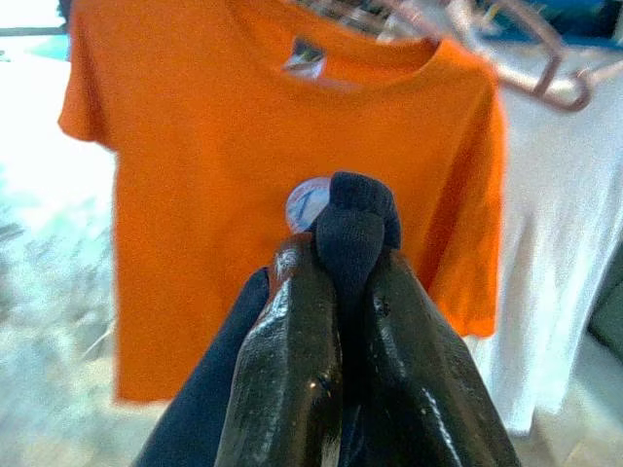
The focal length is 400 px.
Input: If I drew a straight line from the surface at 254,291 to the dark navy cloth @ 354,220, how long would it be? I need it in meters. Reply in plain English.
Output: About 0.030 m.
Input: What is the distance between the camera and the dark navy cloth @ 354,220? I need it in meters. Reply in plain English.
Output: About 0.079 m.
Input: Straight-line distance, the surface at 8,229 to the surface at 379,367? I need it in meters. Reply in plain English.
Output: Looks like 1.292 m.
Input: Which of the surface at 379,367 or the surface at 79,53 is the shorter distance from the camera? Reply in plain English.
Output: It looks like the surface at 379,367 is nearer.
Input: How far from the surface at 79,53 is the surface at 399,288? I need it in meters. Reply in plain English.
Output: 0.412 m or so.
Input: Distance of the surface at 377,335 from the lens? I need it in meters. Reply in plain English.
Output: Roughly 0.065 m from the viewpoint.
